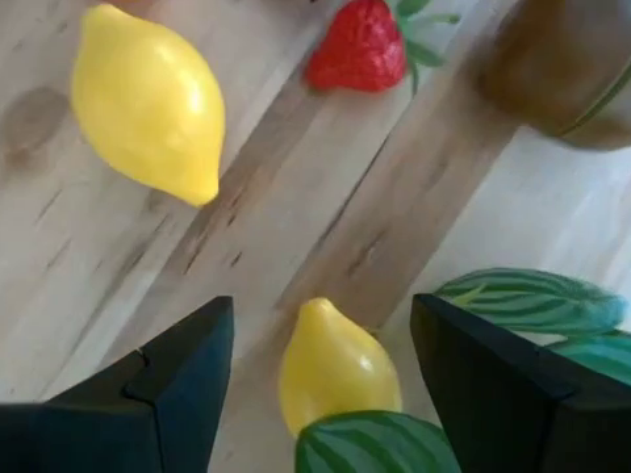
If you spun the picture half a turn, which of the strawberry at pixel (367,53) or the small lemon at pixel (337,375) would sit higher in the frame?
The small lemon
In a coordinate system for this image where y increases upward, would the strawberry at pixel (367,53) get a lower y value than the small lemon at pixel (337,375)?
No
